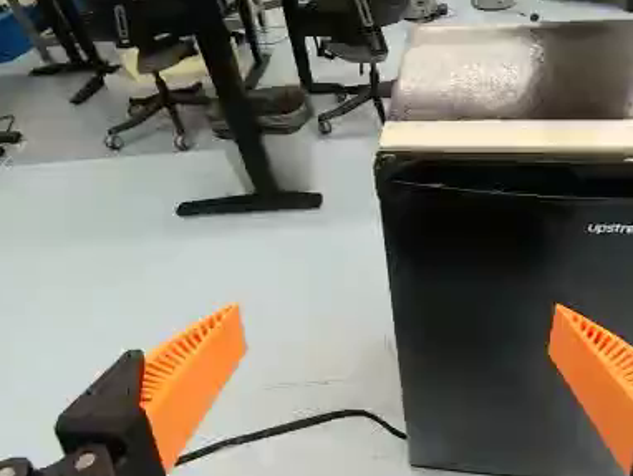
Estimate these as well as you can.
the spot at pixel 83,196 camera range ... 1.97 m.
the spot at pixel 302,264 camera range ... 1.41 m.
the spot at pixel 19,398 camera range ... 1.25 m.
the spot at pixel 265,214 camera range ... 1.64 m.
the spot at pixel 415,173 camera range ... 0.35 m.
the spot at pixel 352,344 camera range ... 1.14 m.
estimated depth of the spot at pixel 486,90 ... 0.42 m.
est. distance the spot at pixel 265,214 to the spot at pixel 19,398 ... 0.88 m.
